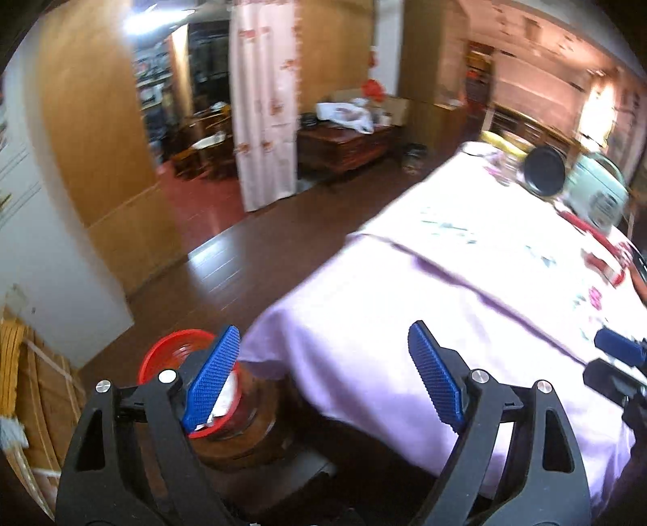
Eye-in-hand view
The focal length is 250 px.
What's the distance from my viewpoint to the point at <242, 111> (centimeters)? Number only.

135

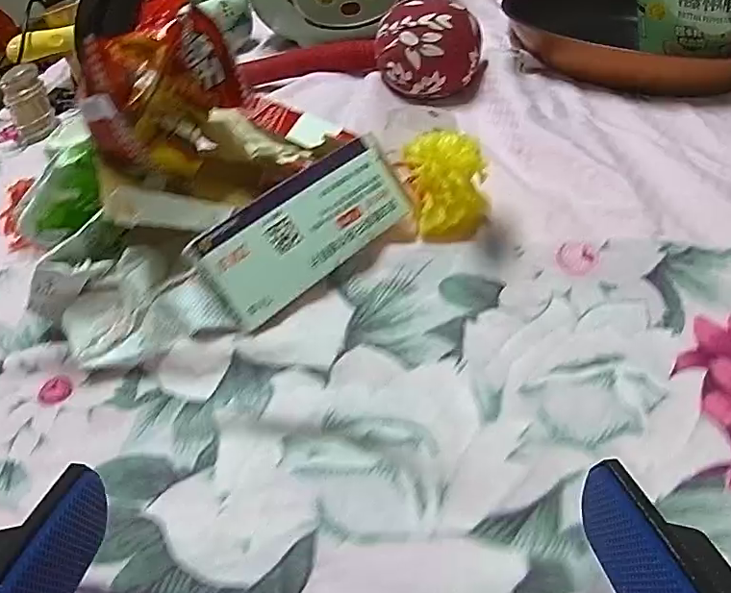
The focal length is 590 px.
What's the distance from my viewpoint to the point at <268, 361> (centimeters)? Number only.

24

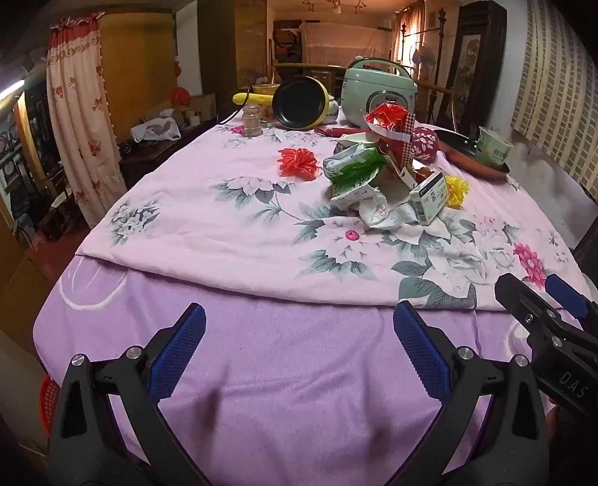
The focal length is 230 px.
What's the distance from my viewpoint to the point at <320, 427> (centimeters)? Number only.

12

